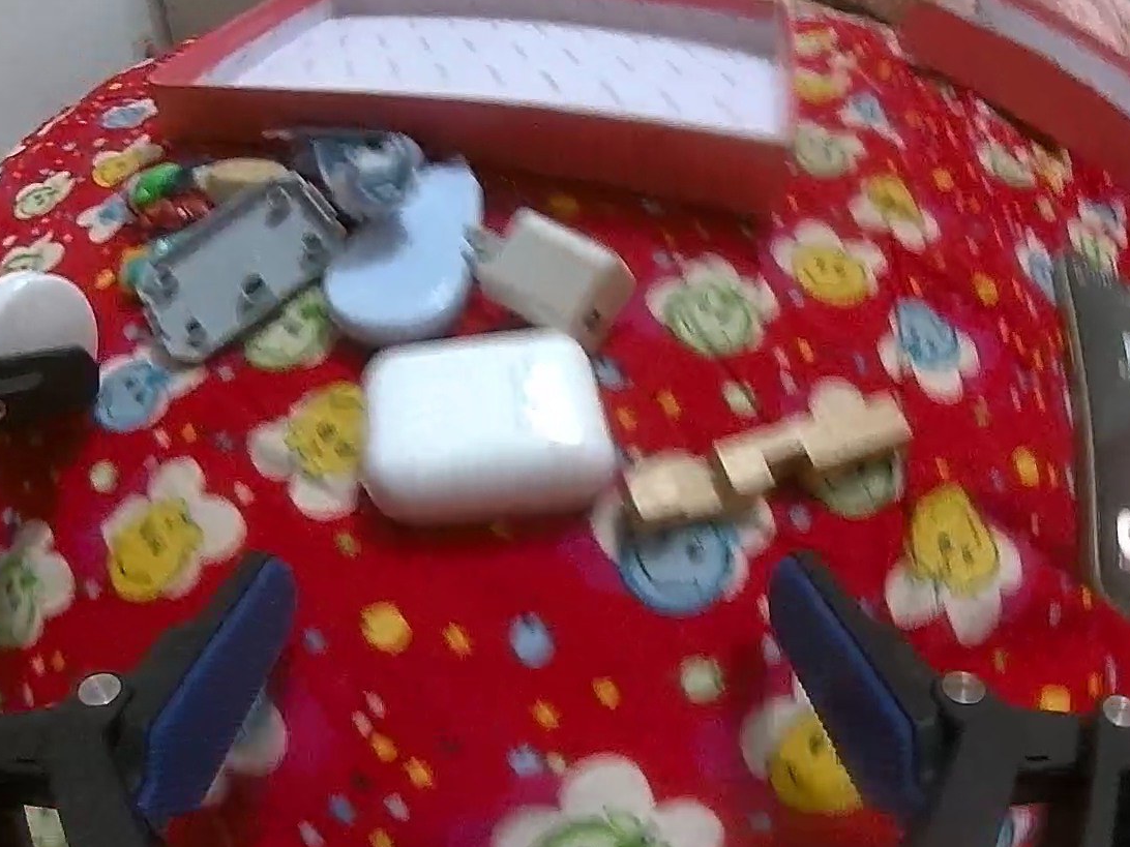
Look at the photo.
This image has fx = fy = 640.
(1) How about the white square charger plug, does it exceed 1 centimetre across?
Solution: yep
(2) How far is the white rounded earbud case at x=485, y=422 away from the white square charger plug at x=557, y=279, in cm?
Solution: 4.4 centimetres
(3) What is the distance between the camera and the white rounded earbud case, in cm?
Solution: 13.4 centimetres
